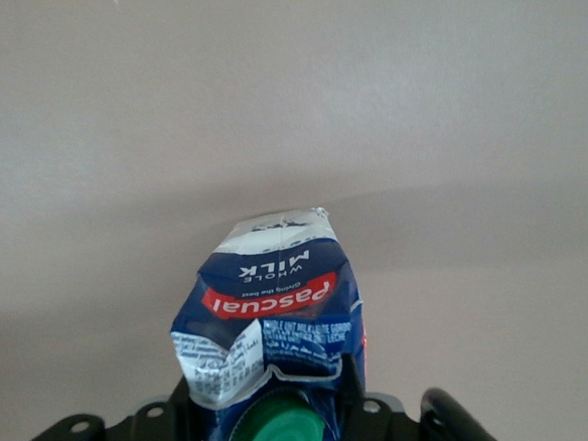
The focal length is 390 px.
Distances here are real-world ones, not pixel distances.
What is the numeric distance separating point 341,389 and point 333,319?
0.080 ft

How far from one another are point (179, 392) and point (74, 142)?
345 mm

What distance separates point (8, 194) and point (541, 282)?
1.817 feet

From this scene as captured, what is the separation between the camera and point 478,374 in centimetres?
41.3

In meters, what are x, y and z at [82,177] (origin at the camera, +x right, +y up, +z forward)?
(-0.214, 0.043, 0.395)

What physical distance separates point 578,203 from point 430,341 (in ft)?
0.650

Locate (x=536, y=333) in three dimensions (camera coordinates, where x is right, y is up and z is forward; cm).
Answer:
(25.4, -11.9, 39.9)

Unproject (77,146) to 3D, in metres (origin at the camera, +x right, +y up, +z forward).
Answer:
(-0.216, 0.073, 0.389)

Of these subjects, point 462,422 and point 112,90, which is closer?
point 462,422

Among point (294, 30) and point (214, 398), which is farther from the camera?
point (294, 30)

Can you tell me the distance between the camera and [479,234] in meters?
0.382

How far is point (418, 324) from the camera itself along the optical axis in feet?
1.330

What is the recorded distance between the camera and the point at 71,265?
415 mm

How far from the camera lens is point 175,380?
0.436 m

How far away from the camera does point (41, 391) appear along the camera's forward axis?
1.476ft

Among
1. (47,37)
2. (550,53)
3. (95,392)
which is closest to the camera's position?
(550,53)

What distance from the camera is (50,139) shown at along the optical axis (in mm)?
389

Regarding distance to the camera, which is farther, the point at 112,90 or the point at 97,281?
the point at 97,281

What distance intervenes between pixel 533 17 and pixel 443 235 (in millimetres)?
207

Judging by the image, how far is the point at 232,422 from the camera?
12.4cm

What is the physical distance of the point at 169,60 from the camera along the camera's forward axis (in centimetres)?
36.7

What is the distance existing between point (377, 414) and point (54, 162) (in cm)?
40.5

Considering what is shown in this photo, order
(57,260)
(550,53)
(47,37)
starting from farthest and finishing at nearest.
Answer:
(57,260) → (47,37) → (550,53)
